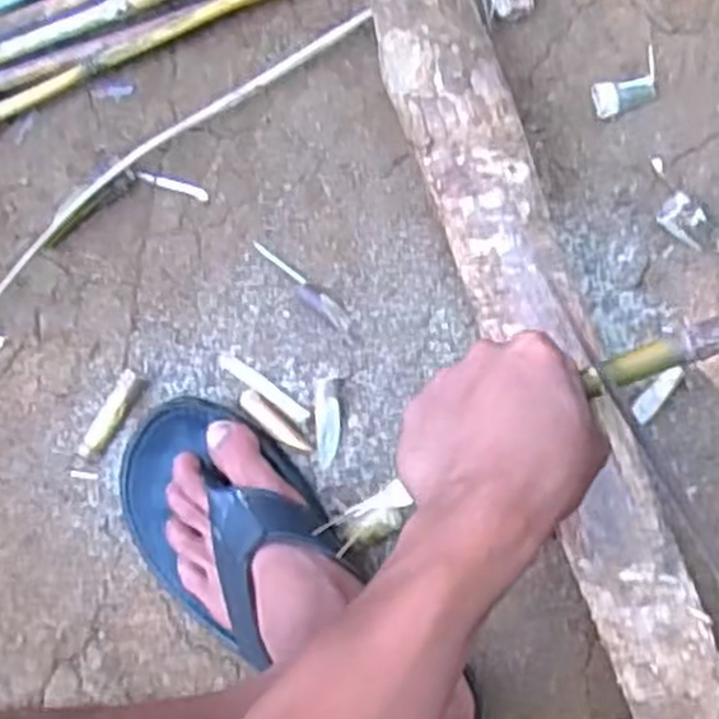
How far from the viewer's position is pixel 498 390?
1.340 ft

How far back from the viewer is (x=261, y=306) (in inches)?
24.70

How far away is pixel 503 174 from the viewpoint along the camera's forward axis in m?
0.548

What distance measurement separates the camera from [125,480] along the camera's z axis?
24.19 inches

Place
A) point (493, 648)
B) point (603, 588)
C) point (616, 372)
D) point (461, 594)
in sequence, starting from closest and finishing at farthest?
point (461, 594), point (616, 372), point (603, 588), point (493, 648)

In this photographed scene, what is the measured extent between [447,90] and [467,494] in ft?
0.913

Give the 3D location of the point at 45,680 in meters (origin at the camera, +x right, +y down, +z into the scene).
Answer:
(-0.209, 0.213, 0.628)

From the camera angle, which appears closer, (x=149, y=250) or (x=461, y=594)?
(x=461, y=594)

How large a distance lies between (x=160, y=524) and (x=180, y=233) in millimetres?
194

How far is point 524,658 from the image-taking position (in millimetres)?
573

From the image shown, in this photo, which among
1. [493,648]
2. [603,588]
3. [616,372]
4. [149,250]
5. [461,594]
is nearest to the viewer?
[461,594]

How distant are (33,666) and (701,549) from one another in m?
0.439

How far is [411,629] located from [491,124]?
329mm

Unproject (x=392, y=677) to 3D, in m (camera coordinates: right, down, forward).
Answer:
(0.011, 0.109, 0.317)

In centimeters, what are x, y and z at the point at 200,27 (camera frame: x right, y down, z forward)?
(-10.7, -22.4, 64.7)

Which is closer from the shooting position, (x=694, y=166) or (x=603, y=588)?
(x=603, y=588)

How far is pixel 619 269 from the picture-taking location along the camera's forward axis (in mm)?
586

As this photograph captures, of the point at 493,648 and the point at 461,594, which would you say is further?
the point at 493,648

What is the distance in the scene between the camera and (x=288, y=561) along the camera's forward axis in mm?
519

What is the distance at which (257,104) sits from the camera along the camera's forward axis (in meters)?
0.642

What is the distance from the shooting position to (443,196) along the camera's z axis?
56.2 centimetres

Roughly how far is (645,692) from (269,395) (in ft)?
0.948

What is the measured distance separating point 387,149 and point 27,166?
25.1 cm
